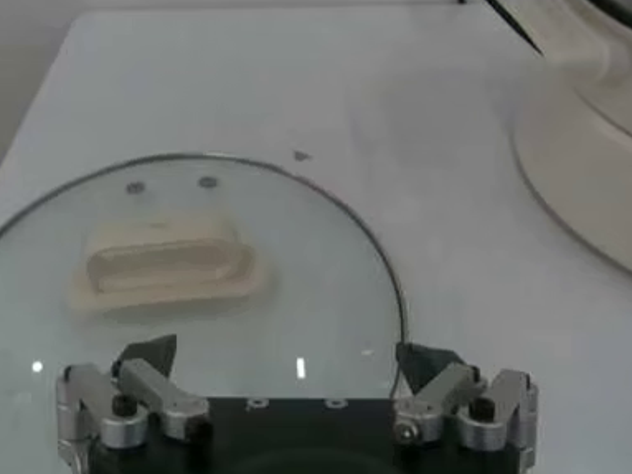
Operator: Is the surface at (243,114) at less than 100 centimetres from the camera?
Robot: yes
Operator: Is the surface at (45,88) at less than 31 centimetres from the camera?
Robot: no
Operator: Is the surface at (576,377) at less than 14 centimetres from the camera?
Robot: no
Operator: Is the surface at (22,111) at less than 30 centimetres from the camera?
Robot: no
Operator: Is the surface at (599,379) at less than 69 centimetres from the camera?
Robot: yes
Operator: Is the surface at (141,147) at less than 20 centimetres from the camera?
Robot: no
